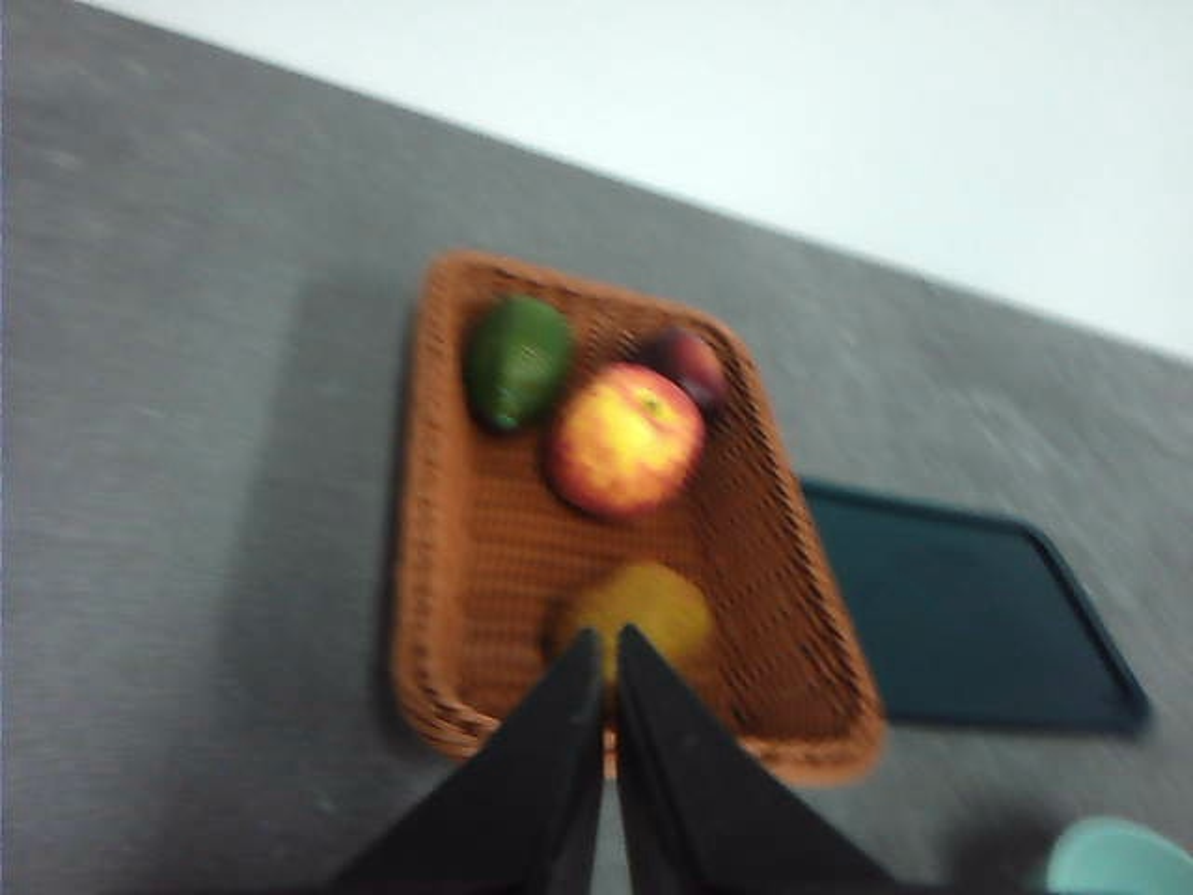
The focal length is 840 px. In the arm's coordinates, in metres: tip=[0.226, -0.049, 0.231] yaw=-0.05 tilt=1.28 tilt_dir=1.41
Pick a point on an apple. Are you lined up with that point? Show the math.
Apple: at (629, 440)
Going straight down, the gripper lands: below the picture
Error right in the picture: about 0.056 m
Error up in the picture: about 0.229 m
Picture right, in the arm's axes = (cos(yaw), sin(yaw)) = (cos(-0.05), sin(-0.05)) = (0.999, -0.050)
Picture up, in the arm's axes = (-sin(yaw), cos(yaw)) = (0.050, 0.999)
Move = error right * picture right + error up * picture up = 0.056 * (0.999, -0.050) + 0.229 * (0.050, 0.999) = (0.067, 0.226) m
New position = tip + move = (0.226, -0.049) + (0.067, 0.226) = (0.293, 0.177) m
Distance to move = sqrt(0.067^2 + 0.226^2) = 0.236 m
Lined up (within 0.02 m)? 0.236 >= 0.02, so no
